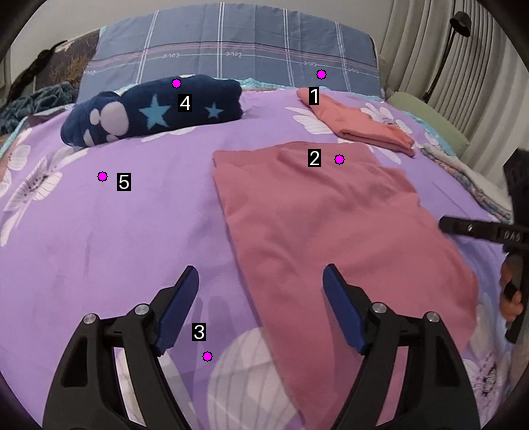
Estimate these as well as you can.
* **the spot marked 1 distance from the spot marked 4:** 0.794m
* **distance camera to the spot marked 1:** 0.761m
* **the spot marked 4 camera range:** 0.251m
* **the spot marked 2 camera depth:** 0.218m
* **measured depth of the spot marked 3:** 0.100m
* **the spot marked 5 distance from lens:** 0.187m
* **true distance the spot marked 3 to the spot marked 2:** 0.227m
